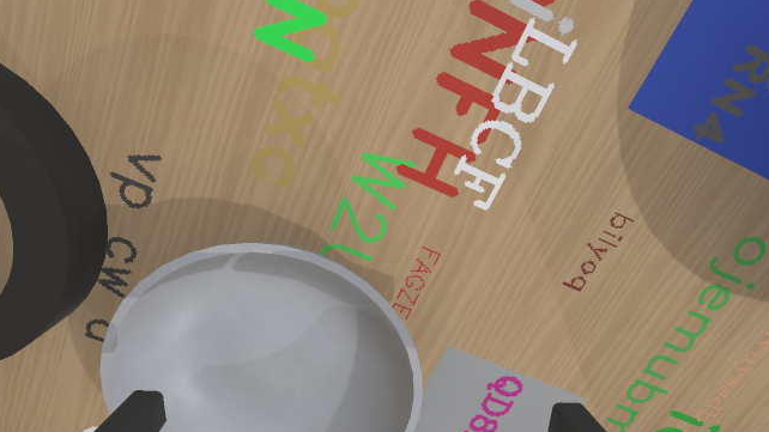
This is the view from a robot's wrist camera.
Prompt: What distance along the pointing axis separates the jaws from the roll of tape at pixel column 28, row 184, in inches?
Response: 1.3in

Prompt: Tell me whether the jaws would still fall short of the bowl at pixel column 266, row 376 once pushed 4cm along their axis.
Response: yes

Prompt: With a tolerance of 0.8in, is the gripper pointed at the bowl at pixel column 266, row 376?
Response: no

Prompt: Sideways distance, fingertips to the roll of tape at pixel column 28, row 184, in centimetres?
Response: left by 10.0cm

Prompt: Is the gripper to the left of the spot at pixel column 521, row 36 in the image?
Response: yes

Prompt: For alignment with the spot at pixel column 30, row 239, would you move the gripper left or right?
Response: left

